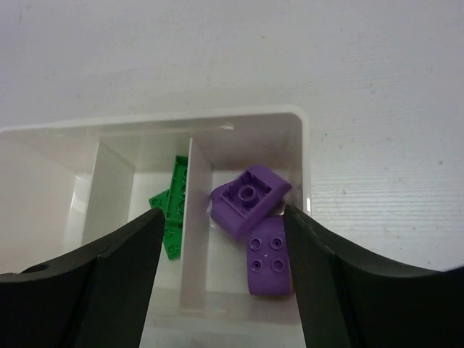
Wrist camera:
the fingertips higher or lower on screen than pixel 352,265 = higher
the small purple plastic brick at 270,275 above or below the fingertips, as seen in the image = below
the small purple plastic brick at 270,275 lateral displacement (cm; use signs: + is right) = 3.2
